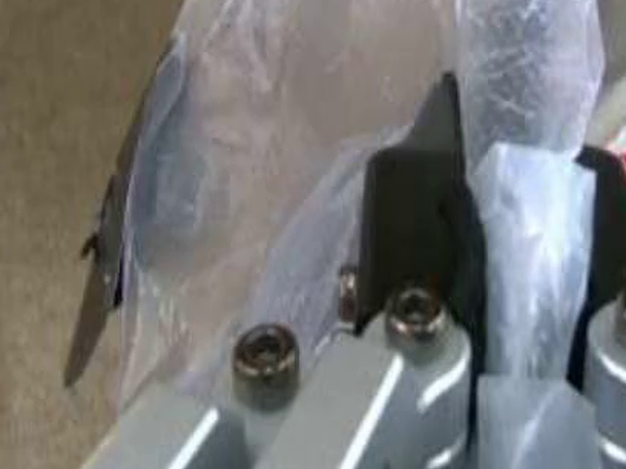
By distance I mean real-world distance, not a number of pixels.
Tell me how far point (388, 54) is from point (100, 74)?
64.2 centimetres

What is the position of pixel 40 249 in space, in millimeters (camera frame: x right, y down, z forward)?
(-213, 6, 626)

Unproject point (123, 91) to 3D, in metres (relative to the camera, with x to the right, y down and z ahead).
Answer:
(-0.180, -0.106, 0.743)

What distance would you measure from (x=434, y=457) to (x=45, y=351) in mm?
530

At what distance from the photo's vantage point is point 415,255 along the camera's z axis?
0.105 meters

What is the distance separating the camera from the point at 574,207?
0.335 feet

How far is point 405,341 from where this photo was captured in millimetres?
94

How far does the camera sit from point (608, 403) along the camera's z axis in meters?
0.093

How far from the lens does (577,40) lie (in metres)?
0.109

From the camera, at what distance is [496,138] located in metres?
0.108

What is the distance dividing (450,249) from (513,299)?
0.011 metres

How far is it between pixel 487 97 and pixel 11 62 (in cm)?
69.8

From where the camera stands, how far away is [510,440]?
92 millimetres

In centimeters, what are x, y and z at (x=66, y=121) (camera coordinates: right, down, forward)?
(-22.0, -7.9, 70.5)

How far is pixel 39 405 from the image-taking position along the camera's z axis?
0.557 metres

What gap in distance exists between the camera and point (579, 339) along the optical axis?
0.329 feet
